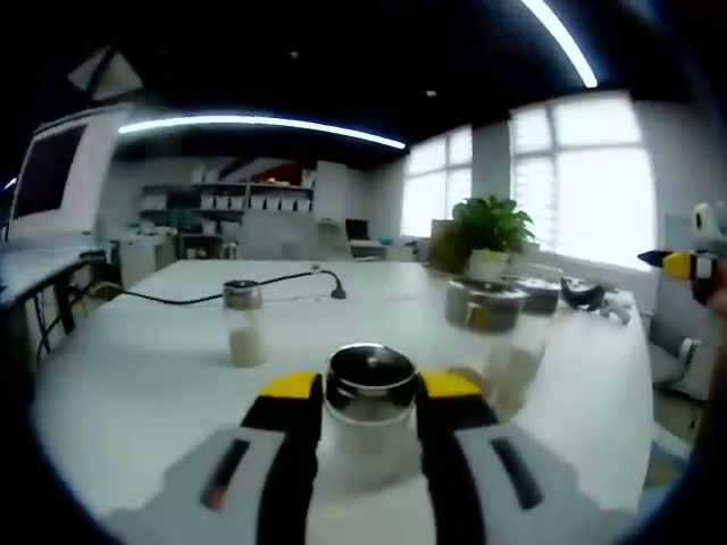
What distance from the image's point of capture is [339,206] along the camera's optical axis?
5.160 meters

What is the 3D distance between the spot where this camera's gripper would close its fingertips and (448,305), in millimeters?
65

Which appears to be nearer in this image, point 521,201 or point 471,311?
point 471,311

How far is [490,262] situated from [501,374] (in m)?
0.745

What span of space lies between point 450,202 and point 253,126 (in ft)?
13.196

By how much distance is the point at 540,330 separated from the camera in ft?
0.521

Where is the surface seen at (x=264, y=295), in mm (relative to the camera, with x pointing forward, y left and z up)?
(489, 235, -58)

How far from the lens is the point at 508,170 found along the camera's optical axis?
2290 mm

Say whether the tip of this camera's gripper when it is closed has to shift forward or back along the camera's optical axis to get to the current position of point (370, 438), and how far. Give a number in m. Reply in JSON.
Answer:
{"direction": "back", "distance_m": 0.026}

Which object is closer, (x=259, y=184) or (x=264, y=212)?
(x=264, y=212)

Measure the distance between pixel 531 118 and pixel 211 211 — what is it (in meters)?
5.589

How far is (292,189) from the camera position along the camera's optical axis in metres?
4.660

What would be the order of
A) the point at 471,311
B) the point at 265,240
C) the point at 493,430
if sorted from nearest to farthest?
1. the point at 493,430
2. the point at 471,311
3. the point at 265,240

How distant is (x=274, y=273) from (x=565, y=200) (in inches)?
99.73

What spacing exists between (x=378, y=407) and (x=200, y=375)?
0.679ft

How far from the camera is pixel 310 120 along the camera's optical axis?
3.270 m

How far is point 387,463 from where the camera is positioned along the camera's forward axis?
0.121 metres

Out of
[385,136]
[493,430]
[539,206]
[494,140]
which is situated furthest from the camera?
[385,136]

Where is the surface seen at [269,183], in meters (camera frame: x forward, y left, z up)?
(4.389, 2.075, 1.793)

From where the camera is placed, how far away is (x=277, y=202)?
4.591 m

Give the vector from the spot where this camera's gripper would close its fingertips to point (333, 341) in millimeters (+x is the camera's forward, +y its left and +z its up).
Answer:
(191, 48, -49)

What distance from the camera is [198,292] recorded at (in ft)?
1.442

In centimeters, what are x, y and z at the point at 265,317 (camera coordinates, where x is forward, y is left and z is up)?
(36.8, 17.7, -8.1)

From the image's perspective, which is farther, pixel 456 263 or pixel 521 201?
pixel 521 201

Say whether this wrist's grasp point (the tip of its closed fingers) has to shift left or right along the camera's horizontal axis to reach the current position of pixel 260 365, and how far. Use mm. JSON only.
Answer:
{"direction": "left", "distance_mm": 119}

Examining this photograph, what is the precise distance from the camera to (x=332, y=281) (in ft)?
2.315

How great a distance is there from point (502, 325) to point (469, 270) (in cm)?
90.1
